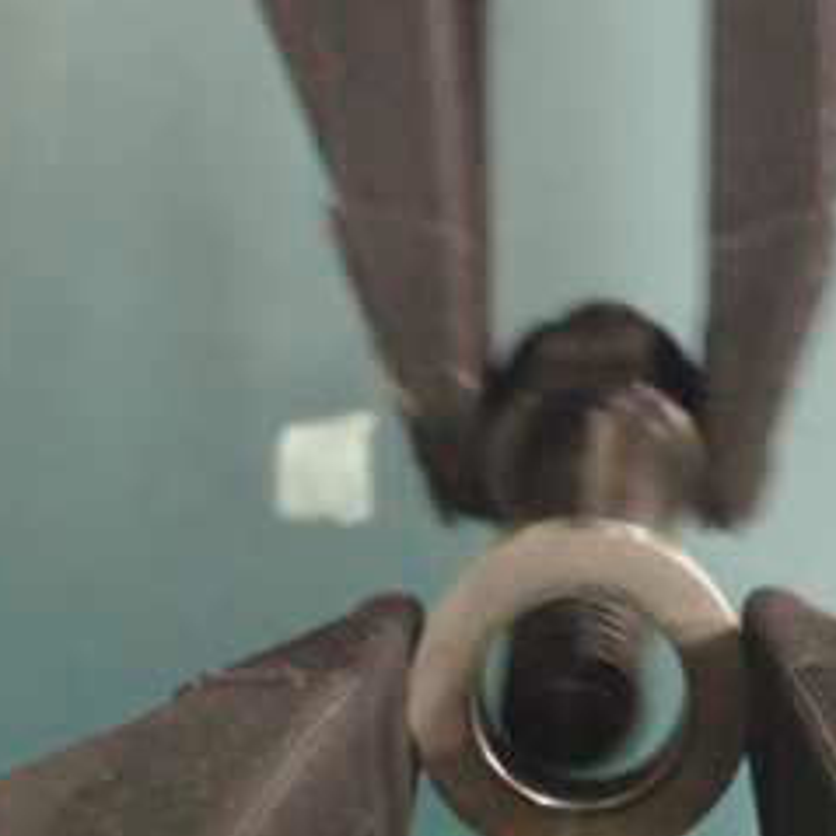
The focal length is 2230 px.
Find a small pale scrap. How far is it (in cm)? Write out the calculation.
Pixel: (323, 466)
Edge pixels: (270, 464), (375, 469)
Size in pixels = √((375 - 270)² + (469 - 464)²) = 105 px
Physical size ≈ 1.2 cm
Distance from the camera = focal length · physical size / size in pixels = 2230 · 1.2 / 105 = 25.5 cm
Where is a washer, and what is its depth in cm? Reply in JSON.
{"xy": [582, 694], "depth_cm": 15.8}
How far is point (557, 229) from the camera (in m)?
0.289
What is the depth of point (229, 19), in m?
0.304
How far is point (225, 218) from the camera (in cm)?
28.4
